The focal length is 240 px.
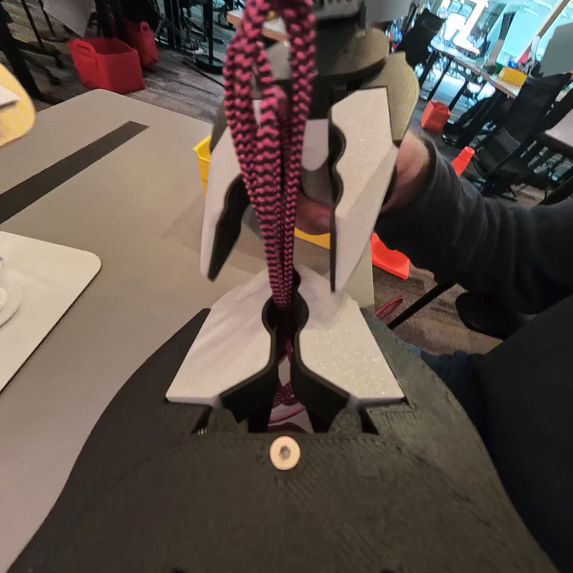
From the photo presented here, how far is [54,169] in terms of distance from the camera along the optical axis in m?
0.42

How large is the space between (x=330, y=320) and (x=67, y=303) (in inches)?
13.81

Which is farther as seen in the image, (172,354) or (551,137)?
(551,137)

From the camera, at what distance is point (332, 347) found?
77 mm

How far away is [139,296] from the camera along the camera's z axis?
12.79 inches

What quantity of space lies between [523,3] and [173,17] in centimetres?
588.7

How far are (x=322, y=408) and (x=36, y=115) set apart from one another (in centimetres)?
79.2

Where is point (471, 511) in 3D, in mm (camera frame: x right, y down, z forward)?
(32, 39, 41)

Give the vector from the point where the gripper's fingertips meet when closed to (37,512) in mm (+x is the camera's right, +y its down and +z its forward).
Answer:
(-204, 195, 53)

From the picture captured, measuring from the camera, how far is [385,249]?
1.51 m

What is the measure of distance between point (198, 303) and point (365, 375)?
306 millimetres

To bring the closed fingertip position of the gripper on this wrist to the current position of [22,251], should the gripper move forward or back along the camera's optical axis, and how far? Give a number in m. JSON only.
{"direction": "forward", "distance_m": 0.177}

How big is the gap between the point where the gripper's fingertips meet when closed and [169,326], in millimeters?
234

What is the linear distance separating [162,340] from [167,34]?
4.47 meters

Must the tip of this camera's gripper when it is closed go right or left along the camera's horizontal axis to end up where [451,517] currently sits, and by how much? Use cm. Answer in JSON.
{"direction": "right", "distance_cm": 2.8}

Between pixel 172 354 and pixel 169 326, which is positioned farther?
pixel 169 326

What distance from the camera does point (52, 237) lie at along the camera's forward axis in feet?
1.14

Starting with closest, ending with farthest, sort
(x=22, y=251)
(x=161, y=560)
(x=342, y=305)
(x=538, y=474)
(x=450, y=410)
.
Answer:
(x=161, y=560), (x=450, y=410), (x=342, y=305), (x=538, y=474), (x=22, y=251)

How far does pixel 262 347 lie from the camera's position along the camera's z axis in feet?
0.25

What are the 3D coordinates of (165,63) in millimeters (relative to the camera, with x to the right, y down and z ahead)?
(-1396, -2570, 2773)

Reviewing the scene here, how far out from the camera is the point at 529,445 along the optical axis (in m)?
0.24

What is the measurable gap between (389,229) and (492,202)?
141 mm

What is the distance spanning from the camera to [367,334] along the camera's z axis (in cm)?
8.2

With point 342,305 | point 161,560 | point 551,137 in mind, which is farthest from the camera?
point 551,137

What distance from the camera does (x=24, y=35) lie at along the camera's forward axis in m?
2.34

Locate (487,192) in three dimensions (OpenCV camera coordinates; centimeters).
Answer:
(183.6, -86.1, 219.2)

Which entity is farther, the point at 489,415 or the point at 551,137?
the point at 551,137
